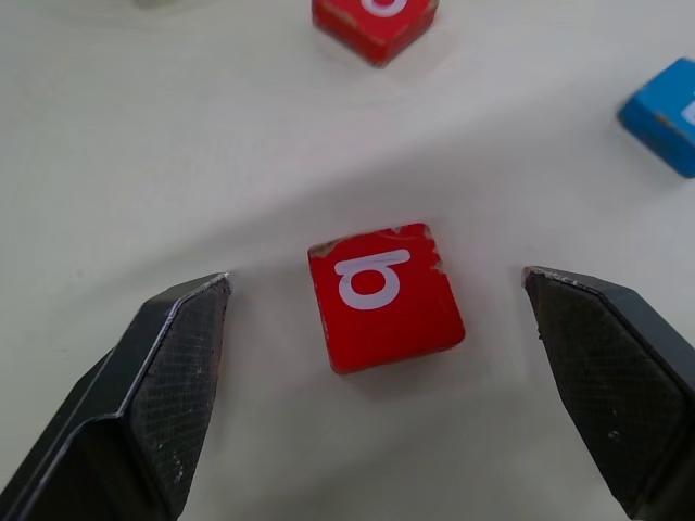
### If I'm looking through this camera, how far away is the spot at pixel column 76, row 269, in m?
Roughly 0.110 m.

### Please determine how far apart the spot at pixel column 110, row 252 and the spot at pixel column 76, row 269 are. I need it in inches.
Approximately 0.4 in.

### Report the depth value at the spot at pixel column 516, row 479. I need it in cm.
Its depth is about 8.8 cm.

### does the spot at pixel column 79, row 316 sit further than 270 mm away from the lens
No.

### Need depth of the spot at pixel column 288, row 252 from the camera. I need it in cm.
Close to 11.3 cm.

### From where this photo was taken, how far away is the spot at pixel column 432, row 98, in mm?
Roughly 129 mm.

